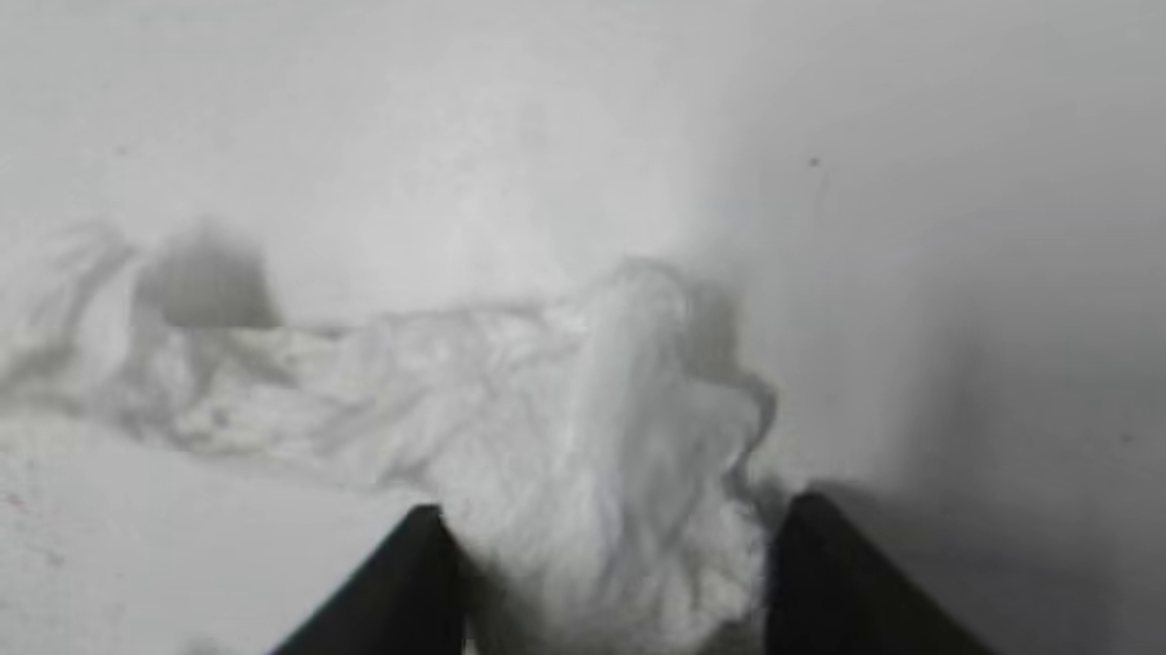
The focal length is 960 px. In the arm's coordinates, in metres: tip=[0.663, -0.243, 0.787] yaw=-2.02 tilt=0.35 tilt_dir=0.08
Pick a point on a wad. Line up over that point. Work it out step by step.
Wad: at (587, 460)
Where the gripper would land: (620, 586)
Error right in the picture ≈ -0.002 m
Error up in the picture ≈ 0.018 m
Picture right, in the arm's axes = (cos(yaw), sin(yaw)) = (cos(-2.02), sin(-2.02)) = (-0.434, -0.901)
Picture up, in the arm's axes = (-sin(yaw), cos(yaw)) = (0.901, -0.434)
Move = error right × picture right + error up × picture up = -0.002 × (-0.434, -0.901) + 0.018 × (0.901, -0.434) = (0.017, -0.006) m
New position = tip + move = (0.663, -0.243) + (0.017, -0.006) = (0.680, -0.249) m
Distance to move = √(0.017² + (-0.006)²) = 0.018 m
Already lined up (within 0.02 m)? 0.018 < 0.02, so yes
